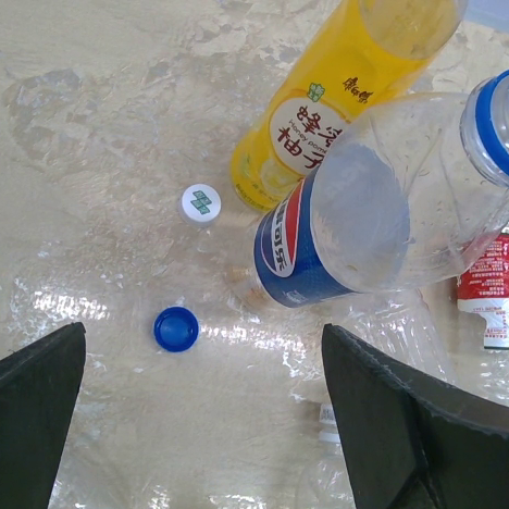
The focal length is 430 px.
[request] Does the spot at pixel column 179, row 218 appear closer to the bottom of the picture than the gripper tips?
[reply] no
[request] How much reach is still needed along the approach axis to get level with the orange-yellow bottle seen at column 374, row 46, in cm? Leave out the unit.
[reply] 9.0
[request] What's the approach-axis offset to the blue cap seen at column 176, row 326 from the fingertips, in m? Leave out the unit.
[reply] 0.082
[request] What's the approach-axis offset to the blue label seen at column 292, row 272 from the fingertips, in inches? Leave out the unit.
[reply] 2.1
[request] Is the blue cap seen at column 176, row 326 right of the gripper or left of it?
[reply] left
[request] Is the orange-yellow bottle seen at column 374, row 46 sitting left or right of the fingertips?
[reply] right
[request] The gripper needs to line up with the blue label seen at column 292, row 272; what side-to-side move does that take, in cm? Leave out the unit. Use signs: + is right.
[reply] +4.1
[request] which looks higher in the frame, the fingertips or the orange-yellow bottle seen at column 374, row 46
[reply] the orange-yellow bottle seen at column 374, row 46
